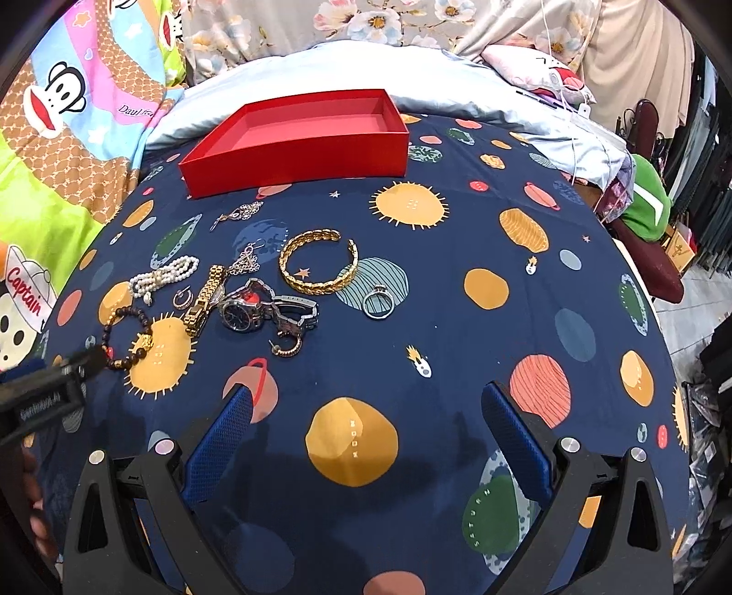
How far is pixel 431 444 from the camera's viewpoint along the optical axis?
13.1 cm

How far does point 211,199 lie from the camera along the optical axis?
0.26 m

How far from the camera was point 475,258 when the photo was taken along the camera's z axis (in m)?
0.20

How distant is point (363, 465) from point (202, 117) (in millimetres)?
600

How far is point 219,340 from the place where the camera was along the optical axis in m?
0.17

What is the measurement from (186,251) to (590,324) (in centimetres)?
34.4

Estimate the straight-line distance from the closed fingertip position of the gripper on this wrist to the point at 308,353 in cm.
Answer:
4.9

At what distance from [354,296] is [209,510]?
6.31 inches

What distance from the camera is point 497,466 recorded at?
121 millimetres

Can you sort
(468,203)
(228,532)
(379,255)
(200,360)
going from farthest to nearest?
(468,203) > (379,255) > (200,360) > (228,532)

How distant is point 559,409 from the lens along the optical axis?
13.5cm

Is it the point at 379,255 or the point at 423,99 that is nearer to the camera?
the point at 379,255

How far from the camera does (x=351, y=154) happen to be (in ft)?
0.80

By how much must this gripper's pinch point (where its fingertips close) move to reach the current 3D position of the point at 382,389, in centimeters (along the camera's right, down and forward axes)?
(0.7, 0.8, 2.0)

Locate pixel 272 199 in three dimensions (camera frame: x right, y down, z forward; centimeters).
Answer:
(-9.1, -10.5, 24.9)

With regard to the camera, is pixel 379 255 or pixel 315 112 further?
pixel 315 112

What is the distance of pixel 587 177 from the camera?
43.0 cm

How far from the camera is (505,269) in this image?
7.76 inches

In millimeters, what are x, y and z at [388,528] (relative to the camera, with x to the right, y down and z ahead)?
(10, 106, 106)

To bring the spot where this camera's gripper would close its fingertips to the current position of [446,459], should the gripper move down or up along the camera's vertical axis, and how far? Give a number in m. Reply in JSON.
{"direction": "down", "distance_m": 0.040}

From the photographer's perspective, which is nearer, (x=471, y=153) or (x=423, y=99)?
(x=471, y=153)

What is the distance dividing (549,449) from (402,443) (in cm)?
8.1

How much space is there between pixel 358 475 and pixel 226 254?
19.1 centimetres

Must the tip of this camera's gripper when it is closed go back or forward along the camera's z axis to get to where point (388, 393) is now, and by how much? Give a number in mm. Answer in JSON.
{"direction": "forward", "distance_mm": 19}

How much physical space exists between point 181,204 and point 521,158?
1.497ft

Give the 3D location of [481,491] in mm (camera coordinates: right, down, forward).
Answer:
(58, 93, 114)

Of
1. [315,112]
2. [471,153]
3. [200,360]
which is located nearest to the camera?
[200,360]
